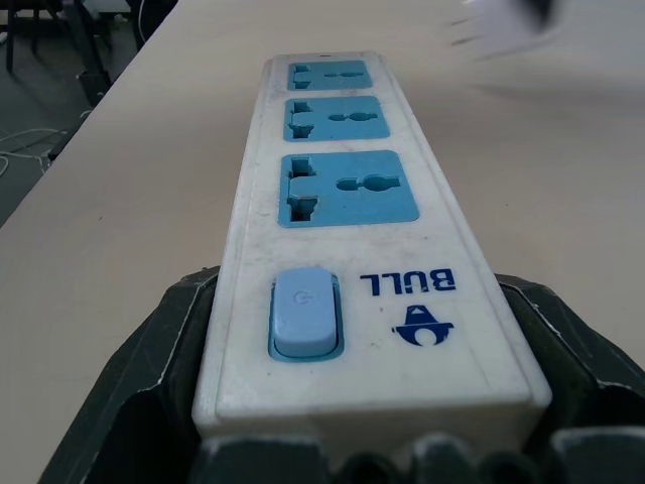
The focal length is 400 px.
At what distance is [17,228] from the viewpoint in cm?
16.6

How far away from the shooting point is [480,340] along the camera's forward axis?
0.06 metres

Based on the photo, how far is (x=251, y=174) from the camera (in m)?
0.10

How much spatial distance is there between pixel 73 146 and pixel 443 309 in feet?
0.75

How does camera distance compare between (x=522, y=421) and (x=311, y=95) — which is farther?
(x=311, y=95)

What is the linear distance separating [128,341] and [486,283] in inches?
2.44

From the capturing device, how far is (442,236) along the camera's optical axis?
0.265 feet

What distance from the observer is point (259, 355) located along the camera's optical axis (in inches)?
2.52

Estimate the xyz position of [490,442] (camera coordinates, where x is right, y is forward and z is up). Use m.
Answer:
(0.027, 0.062, -0.032)

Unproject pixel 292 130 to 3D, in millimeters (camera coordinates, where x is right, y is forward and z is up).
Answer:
(-7, 121, 34)

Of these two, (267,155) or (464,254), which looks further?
(267,155)

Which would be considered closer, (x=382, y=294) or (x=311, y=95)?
(x=382, y=294)

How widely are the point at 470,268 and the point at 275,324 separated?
0.04 m

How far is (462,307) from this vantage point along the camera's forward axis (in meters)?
0.07

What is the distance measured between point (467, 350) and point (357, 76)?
0.12m

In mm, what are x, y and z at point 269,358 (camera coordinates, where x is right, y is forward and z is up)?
(-8, 64, -19)

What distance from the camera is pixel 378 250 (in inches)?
3.10

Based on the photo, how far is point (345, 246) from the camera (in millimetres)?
80

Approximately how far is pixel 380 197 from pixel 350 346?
0.131 feet

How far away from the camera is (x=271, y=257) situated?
3.08 inches

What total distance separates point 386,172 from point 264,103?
0.06 m
